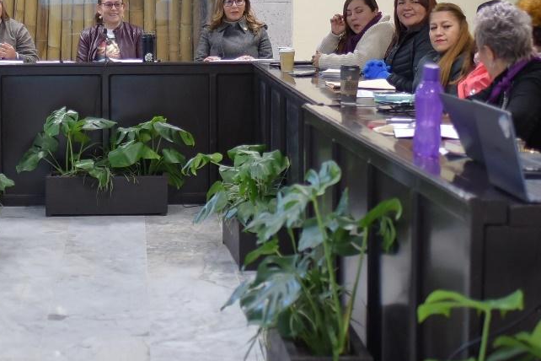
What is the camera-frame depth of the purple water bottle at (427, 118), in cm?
337.3
